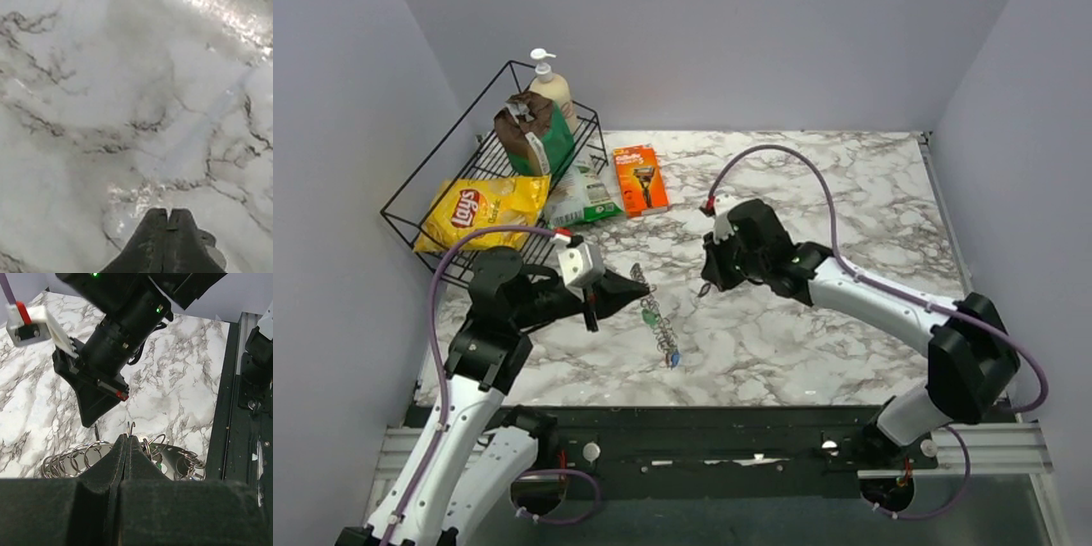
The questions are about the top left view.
The distance from the camera to the slim key at pixel (204,252) is 10.8 cm.
In this image, the depth of the spot at pixel (149,78) is roughly 27.4 cm.
The distance between the lens and the spot at pixel (86,67) is 28.4 cm.
